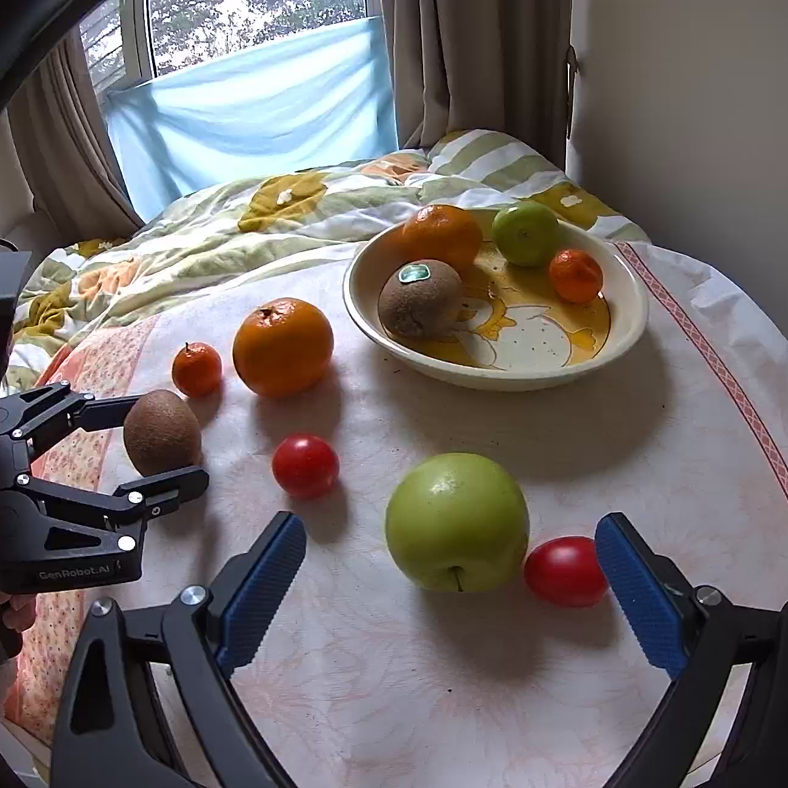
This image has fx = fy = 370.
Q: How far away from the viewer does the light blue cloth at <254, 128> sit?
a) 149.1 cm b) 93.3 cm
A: b)
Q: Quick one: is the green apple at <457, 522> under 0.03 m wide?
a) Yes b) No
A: b)
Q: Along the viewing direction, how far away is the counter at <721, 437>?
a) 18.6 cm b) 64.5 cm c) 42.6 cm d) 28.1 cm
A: a)
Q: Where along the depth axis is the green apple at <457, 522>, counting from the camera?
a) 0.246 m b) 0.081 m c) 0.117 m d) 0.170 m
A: c)
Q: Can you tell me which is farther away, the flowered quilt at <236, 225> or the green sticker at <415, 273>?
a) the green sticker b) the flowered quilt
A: b)
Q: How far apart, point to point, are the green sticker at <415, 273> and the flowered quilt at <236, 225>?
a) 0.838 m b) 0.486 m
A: a)
